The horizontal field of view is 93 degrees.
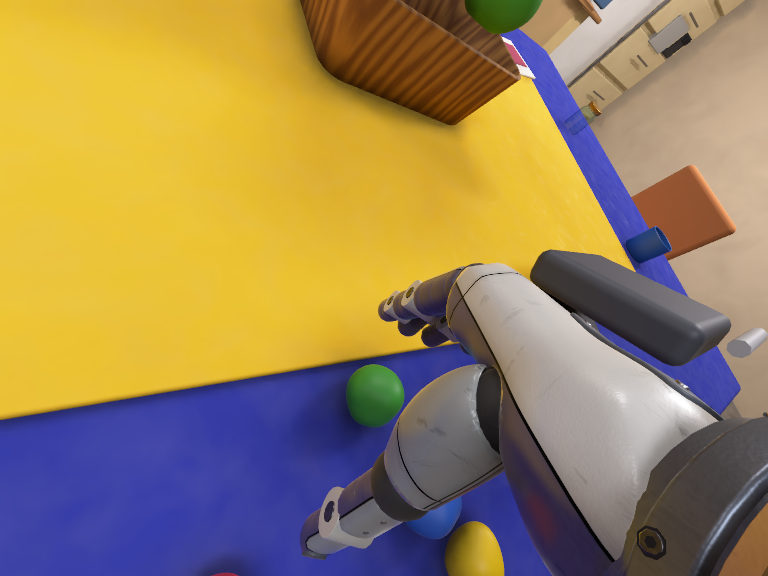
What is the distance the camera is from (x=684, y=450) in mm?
60

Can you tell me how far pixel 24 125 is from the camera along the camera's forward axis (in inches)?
11.67

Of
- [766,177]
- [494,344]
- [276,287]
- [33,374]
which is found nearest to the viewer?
[494,344]

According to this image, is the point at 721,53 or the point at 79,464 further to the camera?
the point at 721,53

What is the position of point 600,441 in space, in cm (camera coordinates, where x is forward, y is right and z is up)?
(6.6, 3.9, -2.8)

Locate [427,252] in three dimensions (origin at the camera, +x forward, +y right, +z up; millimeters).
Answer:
(538, 64, 52)

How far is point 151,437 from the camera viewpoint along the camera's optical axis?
0.873 feet

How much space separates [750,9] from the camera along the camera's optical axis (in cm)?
357.9

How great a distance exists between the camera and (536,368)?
0.274 feet

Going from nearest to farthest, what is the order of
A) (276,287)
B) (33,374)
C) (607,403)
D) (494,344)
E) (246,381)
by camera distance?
(607,403) < (494,344) < (33,374) < (246,381) < (276,287)

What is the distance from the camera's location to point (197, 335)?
30.6 cm

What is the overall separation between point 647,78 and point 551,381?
570.5cm

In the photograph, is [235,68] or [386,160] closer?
[235,68]

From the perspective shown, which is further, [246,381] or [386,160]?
[386,160]

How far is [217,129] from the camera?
408 mm

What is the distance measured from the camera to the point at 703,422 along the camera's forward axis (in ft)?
0.22

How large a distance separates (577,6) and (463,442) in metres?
3.45

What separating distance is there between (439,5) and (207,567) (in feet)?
3.20

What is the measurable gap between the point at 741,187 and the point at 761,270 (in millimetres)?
847

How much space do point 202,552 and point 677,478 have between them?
30.7 cm

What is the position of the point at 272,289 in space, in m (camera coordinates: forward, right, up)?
(0.365, -0.112, -0.002)

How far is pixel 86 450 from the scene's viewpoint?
24.3cm

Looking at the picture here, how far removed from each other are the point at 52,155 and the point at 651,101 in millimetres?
5554
